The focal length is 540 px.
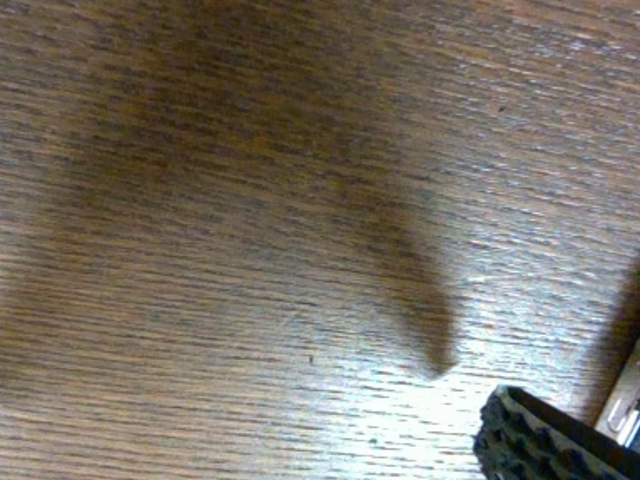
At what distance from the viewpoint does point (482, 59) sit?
0.310ft

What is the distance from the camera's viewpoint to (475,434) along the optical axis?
0.402 feet

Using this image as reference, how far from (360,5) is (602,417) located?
0.098m

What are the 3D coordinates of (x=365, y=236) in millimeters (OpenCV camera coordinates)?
(8, -1, 102)

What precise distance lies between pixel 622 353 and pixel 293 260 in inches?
2.85

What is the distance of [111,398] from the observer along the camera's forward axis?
0.105 metres

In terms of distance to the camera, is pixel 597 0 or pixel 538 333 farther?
pixel 538 333

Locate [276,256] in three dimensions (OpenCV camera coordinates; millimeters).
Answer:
(-8, 3, 100)

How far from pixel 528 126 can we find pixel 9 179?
0.299 ft

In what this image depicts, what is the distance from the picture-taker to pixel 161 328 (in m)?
0.101

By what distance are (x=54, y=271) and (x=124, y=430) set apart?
37 mm

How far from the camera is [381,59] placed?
91 mm

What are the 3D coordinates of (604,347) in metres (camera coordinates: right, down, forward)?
(0.057, 0.022, 0.121)

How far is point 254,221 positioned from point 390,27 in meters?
0.040

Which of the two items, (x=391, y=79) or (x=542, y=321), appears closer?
(x=391, y=79)

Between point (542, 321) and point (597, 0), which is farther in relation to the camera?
point (542, 321)

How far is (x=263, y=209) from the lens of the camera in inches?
3.80

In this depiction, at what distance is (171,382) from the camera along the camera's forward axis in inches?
4.17

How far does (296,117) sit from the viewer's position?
92mm

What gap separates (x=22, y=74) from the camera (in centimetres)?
8.1
